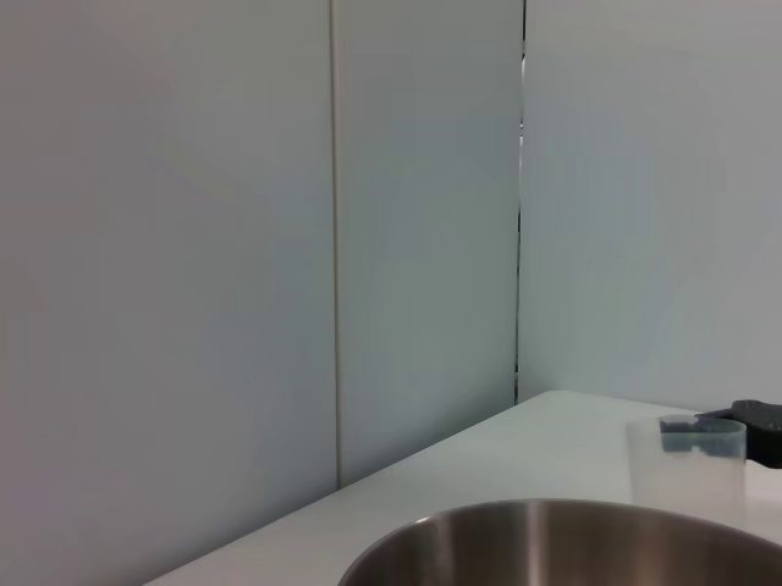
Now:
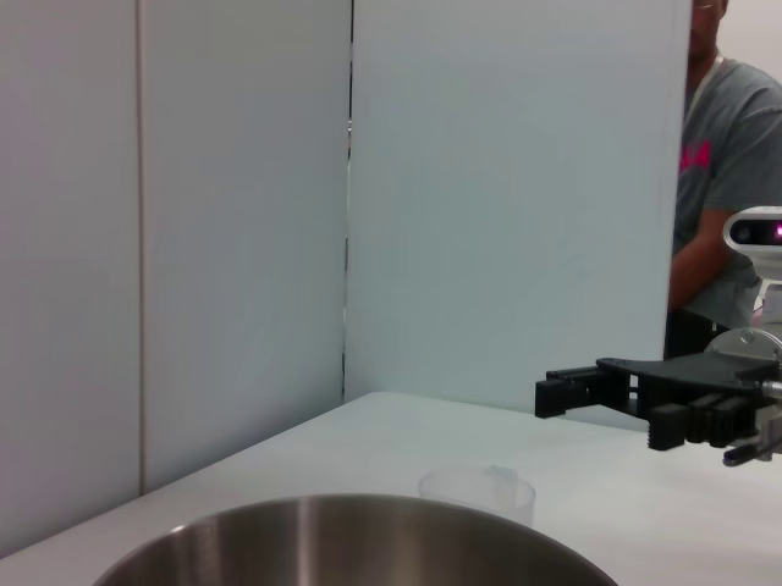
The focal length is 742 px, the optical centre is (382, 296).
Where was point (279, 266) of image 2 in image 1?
[458, 264]
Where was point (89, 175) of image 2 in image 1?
[295, 182]
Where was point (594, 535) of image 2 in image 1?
out of view
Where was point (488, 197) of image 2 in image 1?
[676, 184]
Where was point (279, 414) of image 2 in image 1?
[459, 411]
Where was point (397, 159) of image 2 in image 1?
[574, 149]
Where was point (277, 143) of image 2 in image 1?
[457, 141]
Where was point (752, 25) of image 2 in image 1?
out of view
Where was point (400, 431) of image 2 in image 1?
[587, 431]
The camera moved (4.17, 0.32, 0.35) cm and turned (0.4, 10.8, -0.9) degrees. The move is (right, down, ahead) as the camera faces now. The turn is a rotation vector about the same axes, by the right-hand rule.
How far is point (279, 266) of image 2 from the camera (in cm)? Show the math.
In image 1: (458, 264)
Lens distortion: small
Without the rotation = (458, 264) rotated by (-0.4, -10.8, 0.9) degrees = (318, 269)
Shift in x = 318 − 279 = 39 px
Pixels from centre = 318 − 382 = -64 px
Depth = (focal length × move right − pixels from centre × move ahead) ÷ shift = (742 × 4.17 − (-64) × 0.35) ÷ 39 = (3094.14 − (-22.4)) ÷ 39 = 3116.54 ÷ 39 = 79.9 cm
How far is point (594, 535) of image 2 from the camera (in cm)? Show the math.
In image 1: out of view, so can't triangulate
Depth by eye ≈ 56.7 cm
